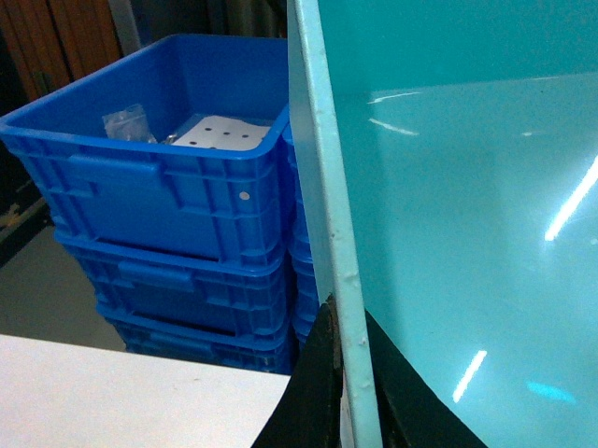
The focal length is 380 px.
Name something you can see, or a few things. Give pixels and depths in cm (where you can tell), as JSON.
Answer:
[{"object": "white perforated sheet", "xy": [220, 133], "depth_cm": 77.8}, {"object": "clear bag", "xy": [129, 124]}]

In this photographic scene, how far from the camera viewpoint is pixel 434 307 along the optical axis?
0.161 meters

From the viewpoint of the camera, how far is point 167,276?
508 millimetres

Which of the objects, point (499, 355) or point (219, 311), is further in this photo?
point (219, 311)

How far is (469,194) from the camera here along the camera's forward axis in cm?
17.5

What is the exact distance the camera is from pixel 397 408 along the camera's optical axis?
6.5 centimetres

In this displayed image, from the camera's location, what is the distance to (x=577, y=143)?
18.6 centimetres

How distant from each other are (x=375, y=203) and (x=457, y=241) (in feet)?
0.134

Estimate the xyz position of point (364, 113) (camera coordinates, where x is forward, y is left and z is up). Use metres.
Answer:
(0.179, -0.027, 0.057)

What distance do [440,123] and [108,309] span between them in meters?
0.613

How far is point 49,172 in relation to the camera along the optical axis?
1.484 feet

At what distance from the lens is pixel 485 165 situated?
0.179 metres

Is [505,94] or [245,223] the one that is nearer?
[505,94]

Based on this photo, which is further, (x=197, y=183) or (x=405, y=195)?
(x=197, y=183)

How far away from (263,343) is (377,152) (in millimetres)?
477

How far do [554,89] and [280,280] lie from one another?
1.324 ft

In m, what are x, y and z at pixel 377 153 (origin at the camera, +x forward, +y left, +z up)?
(0.175, -0.032, 0.037)

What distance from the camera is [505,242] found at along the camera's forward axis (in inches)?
6.78
